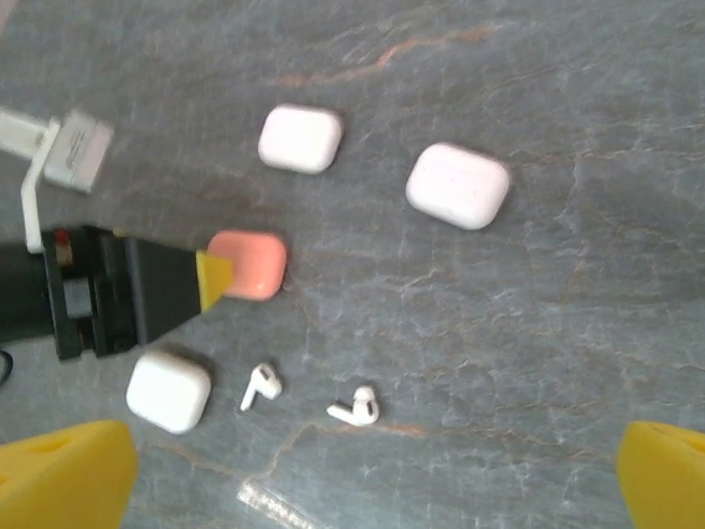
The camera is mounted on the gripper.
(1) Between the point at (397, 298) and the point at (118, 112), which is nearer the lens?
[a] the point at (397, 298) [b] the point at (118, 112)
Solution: a
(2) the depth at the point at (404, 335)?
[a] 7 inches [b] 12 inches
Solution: b
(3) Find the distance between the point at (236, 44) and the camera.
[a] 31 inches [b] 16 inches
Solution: b
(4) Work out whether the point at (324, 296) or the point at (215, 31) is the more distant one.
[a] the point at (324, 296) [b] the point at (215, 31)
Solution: b
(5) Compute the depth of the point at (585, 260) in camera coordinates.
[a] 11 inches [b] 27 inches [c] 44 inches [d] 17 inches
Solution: a
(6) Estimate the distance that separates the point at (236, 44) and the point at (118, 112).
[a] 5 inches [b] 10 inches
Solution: a
